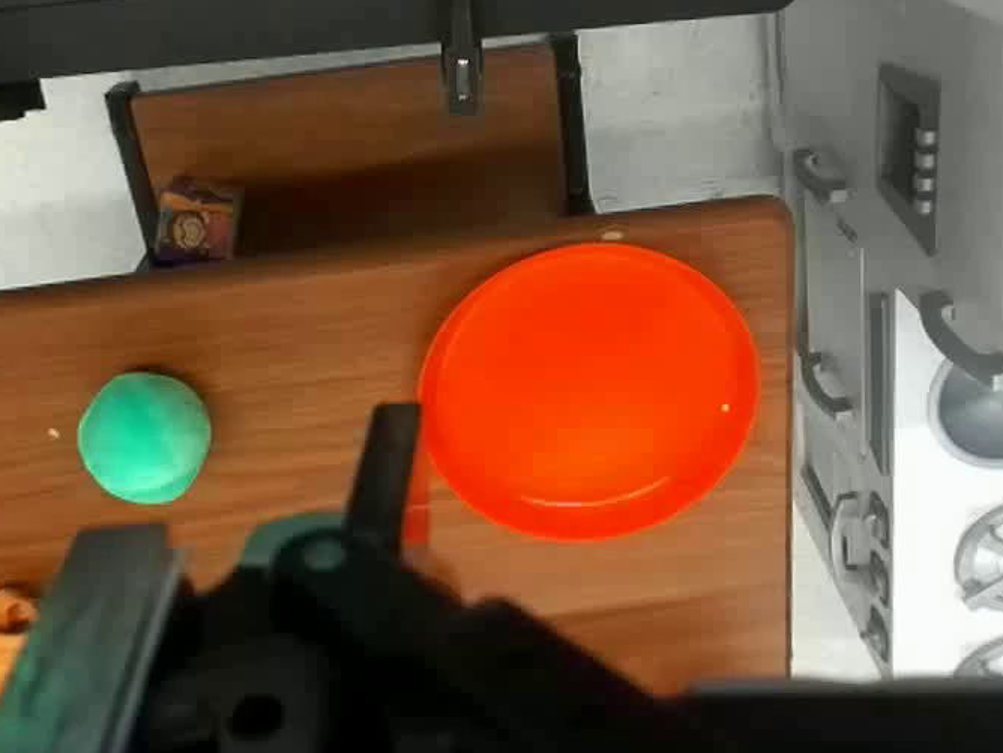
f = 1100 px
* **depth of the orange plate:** 61 centimeters
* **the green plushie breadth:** 6 centimeters
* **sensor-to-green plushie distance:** 54 centimeters
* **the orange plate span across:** 18 centimeters
